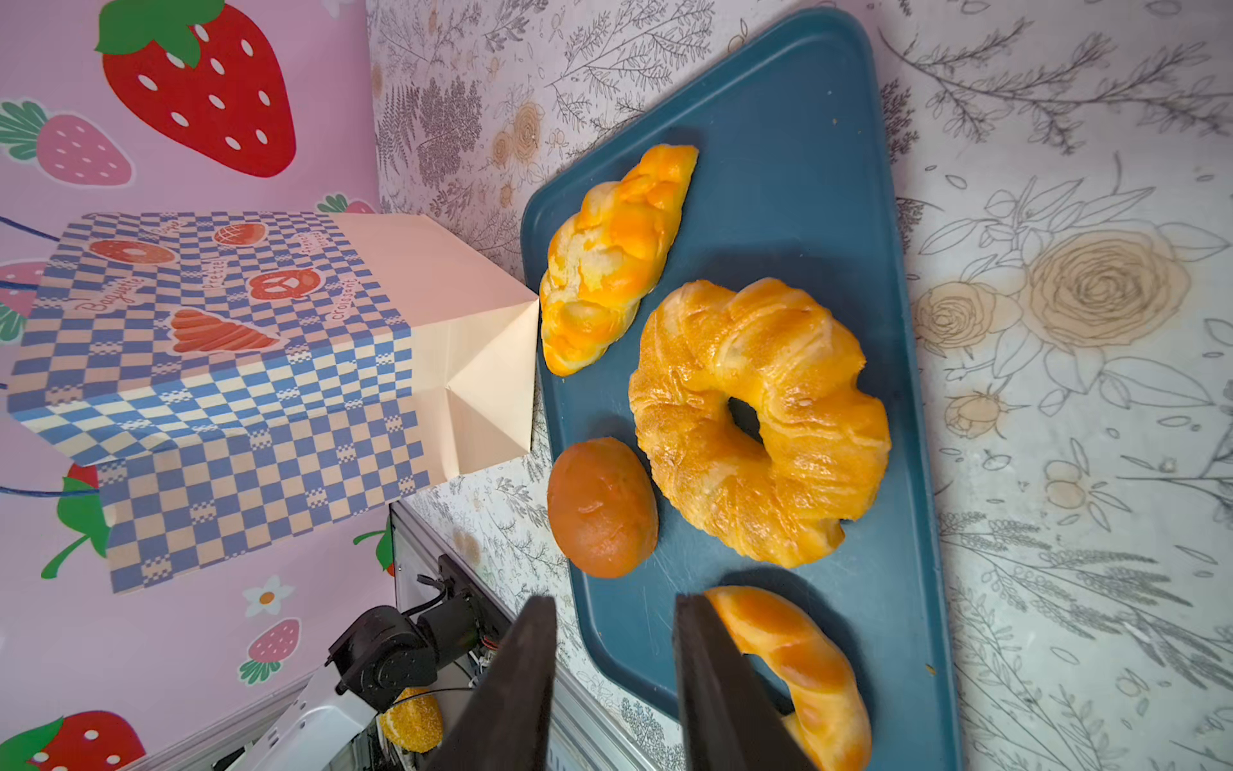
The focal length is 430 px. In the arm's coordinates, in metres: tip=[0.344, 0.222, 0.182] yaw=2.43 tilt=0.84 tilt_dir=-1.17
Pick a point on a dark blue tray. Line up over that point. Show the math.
Dark blue tray: at (790, 204)
Where the gripper would land: (824, 480)
Offset right in the picture: about -0.037 m
Offset up in the picture: about 0.120 m
Picture right, in the arm's axes = (cos(yaw), sin(yaw)) = (cos(2.43), sin(2.43)) = (-0.757, 0.653)
Picture up, in the arm's axes = (-sin(yaw), cos(yaw)) = (-0.653, -0.757)
Move = offset right * picture right + offset up * picture up = -0.037 * (-0.757, 0.653) + 0.120 * (-0.653, -0.757) = (-0.050, -0.115) m
New position = tip + move = (0.344, 0.222) + (-0.050, -0.115) = (0.294, 0.107) m
Distance to move = sqrt((-0.050)^2 + (-0.115)^2) = 0.125 m
Lined up before moving (within 0.02 m)? 0.125 >= 0.02, so no
